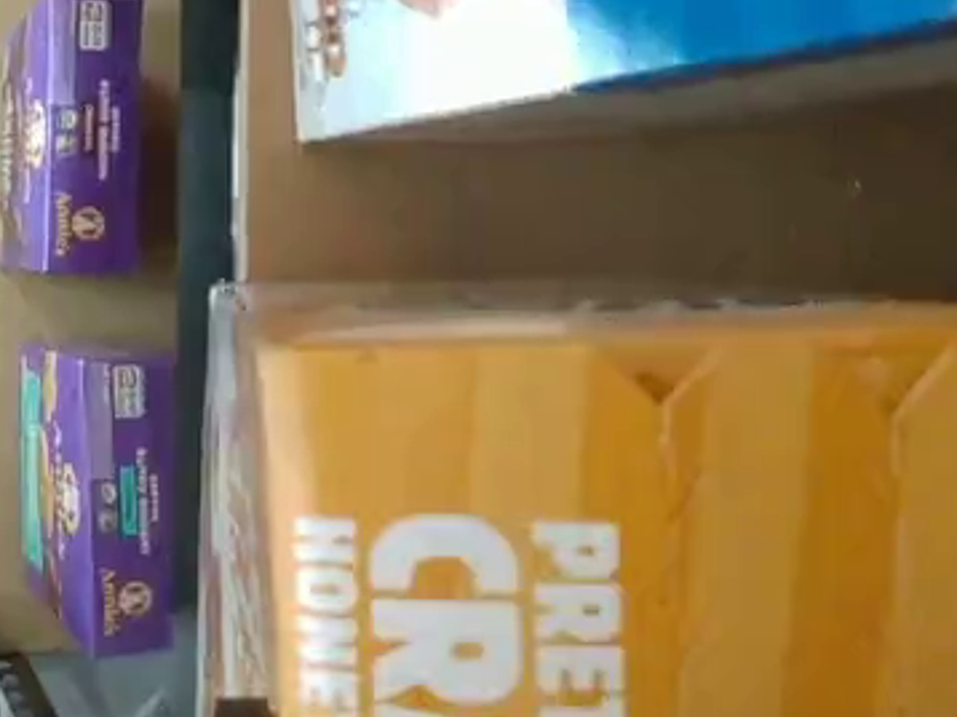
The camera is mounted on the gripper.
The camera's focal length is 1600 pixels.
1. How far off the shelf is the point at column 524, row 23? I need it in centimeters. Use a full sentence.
Measured up from the shelf, the point at column 524, row 23 is at 12 cm.
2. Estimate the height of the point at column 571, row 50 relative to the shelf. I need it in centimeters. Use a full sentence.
The point at column 571, row 50 is 13 cm above the shelf.
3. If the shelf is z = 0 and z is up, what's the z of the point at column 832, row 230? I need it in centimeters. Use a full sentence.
Measured up from the shelf, the point at column 832, row 230 is at 0 cm.
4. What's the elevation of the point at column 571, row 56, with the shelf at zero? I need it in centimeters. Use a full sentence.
The point at column 571, row 56 is 13 cm above the shelf.
